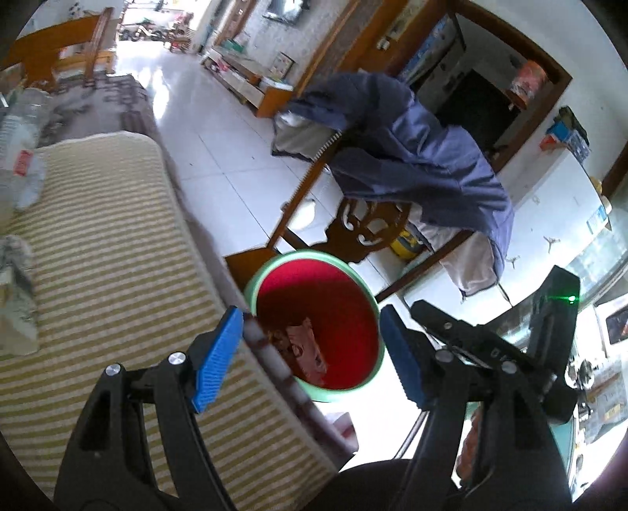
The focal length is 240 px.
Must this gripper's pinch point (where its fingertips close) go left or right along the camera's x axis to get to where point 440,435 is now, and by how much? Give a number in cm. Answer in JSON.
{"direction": "right", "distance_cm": 3.4}

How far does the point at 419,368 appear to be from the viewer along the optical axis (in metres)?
0.07

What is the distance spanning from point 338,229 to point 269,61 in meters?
2.92

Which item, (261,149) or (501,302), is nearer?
(501,302)

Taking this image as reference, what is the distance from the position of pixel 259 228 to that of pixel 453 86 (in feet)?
10.70

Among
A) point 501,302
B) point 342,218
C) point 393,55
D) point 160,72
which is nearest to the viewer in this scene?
point 342,218

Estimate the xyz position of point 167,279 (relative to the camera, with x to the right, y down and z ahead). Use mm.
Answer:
(-135, 30, 194)

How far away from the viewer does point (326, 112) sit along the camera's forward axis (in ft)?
1.59

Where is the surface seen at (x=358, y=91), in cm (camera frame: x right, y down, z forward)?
(10.0, -34.2, 44.8)

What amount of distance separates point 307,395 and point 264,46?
3.56m

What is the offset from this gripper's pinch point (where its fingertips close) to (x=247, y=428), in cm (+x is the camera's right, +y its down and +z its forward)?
(-5.1, 10.9, 1.6)

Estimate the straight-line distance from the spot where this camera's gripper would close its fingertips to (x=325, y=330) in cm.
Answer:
39.1

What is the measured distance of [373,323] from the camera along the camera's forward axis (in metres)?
0.41

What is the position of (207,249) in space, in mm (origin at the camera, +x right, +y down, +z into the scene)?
(-115, 2, 246)

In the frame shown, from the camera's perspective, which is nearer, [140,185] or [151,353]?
[151,353]

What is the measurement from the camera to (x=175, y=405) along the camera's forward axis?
50 millimetres

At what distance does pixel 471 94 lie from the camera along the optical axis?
2.34 metres

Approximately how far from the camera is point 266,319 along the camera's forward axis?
47.0 centimetres

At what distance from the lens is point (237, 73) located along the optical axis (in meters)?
2.26

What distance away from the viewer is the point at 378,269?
163.4 cm

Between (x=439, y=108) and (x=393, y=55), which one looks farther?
(x=439, y=108)

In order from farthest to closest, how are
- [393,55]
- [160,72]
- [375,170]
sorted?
1. [160,72]
2. [393,55]
3. [375,170]

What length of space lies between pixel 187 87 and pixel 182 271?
9.666ft

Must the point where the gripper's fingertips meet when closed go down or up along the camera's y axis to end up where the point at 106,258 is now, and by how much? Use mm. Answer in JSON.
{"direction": "up", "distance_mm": 24}

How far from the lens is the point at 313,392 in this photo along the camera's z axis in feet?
0.83

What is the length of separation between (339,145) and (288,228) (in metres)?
0.29

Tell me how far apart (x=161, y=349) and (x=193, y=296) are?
59 mm
